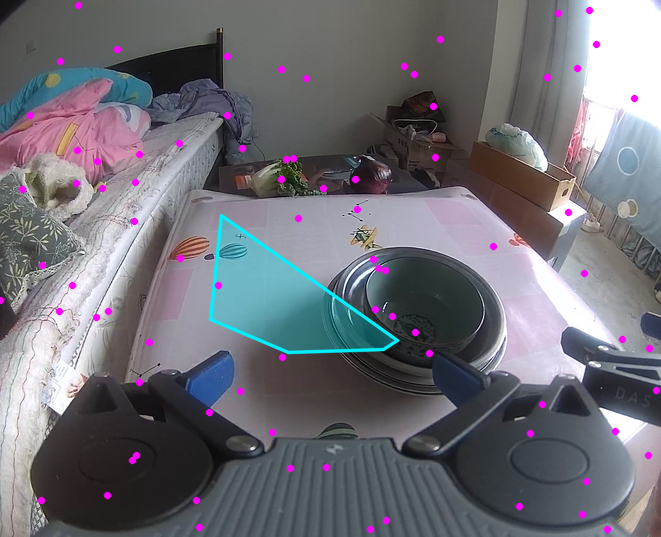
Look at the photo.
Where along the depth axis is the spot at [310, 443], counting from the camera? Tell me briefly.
Estimated at 60 millimeters.
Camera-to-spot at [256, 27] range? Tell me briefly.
Somewhere near 1304 millimeters.
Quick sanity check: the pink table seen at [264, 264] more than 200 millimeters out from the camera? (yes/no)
Yes
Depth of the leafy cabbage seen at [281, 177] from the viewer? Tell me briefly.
About 646 millimeters.
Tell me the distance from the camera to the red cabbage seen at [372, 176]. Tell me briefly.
It's roughly 687 millimeters from the lens.
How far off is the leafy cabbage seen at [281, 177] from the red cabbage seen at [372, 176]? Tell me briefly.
Around 209 millimeters, point to point.
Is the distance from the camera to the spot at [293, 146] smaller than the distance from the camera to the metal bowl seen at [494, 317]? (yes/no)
No
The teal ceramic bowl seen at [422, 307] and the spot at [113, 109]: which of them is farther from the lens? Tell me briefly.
The spot at [113, 109] is farther.
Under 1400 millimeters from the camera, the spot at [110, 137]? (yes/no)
Yes
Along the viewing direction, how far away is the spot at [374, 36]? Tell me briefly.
1441 millimeters.
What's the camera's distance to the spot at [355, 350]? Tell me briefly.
That's 261 millimeters.
